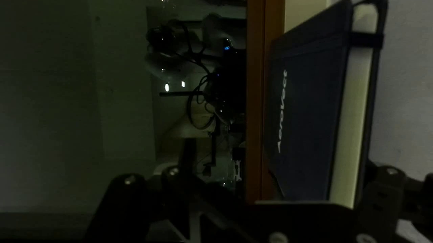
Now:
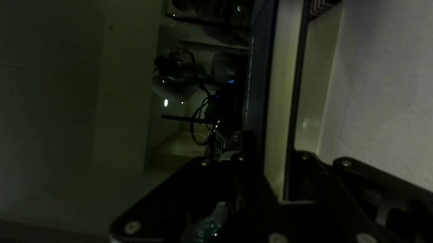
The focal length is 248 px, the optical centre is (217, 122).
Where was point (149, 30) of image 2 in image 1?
[137, 14]
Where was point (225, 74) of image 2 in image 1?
[219, 37]
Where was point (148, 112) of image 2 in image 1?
[150, 99]
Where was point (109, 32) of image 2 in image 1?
[97, 23]
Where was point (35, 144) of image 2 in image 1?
[45, 146]
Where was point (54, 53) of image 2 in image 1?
[45, 52]
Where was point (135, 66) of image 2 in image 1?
[129, 55]
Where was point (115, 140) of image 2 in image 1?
[123, 132]
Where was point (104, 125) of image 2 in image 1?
[109, 119]
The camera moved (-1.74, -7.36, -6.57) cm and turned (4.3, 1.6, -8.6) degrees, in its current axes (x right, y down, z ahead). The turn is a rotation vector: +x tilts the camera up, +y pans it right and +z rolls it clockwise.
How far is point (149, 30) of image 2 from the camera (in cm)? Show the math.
Same point in image 1: (137, 14)
Lens distortion: small
Corrected for the turn = (137, 14) rotated by (-4.3, -1.6, 8.6) degrees = (147, 24)
Disparity in y = 24 - 30 = -6 px, too small to triangulate
Depth ≈ 408.7 cm
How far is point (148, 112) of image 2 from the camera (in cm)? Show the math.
Same point in image 1: (150, 99)
Lens distortion: small
Corrected for the turn = (150, 99) rotated by (-4.3, -1.6, 8.6) degrees = (146, 107)
Disparity in y = 107 - 112 = -5 px, too small to triangulate
Depth ≈ 415.7 cm
